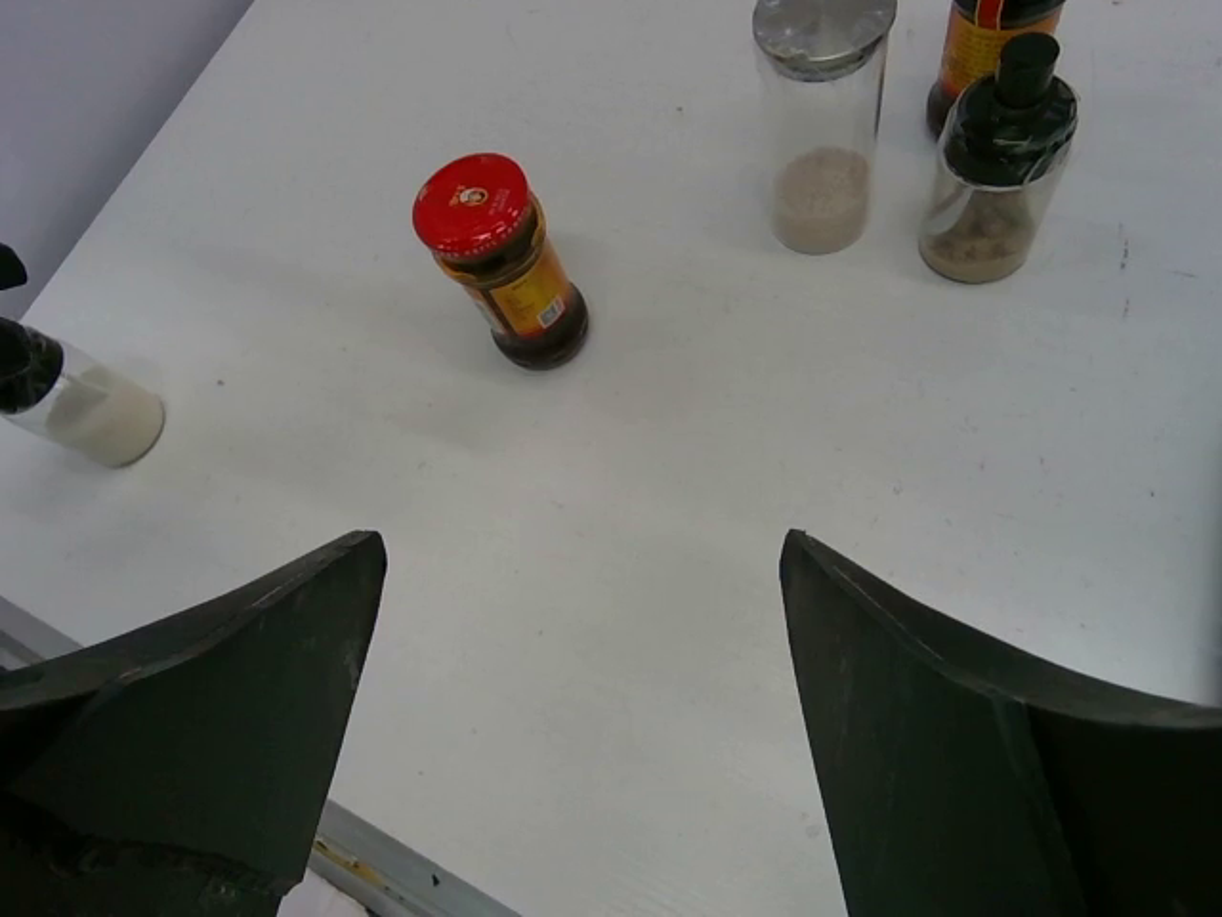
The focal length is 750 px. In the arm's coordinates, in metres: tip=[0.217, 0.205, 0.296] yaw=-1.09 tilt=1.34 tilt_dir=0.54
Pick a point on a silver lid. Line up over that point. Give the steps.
Silver lid: at (816, 39)
Spot straight below the gripper: (733, 722)
Offset right in the picture: about 0.077 m
Offset up in the picture: about 0.293 m
Picture right, in the arm's axes = (cos(yaw), sin(yaw)) = (cos(-1.09), sin(-1.09)) = (0.462, -0.887)
Picture up, in the arm's axes = (-sin(yaw), cos(yaw)) = (0.887, 0.462)
Move = offset right * picture right + offset up * picture up = 0.077 * (0.462, -0.887) + 0.293 * (0.887, 0.462) = (0.295, 0.067) m
Target = tip + move = (0.217, 0.205) + (0.295, 0.067) = (0.512, 0.272) m
Length of the move = sqrt(0.295^2 + 0.067^2) = 0.303 m
Lined up before the move (within 0.02 m)? 0.303 >= 0.02, so no
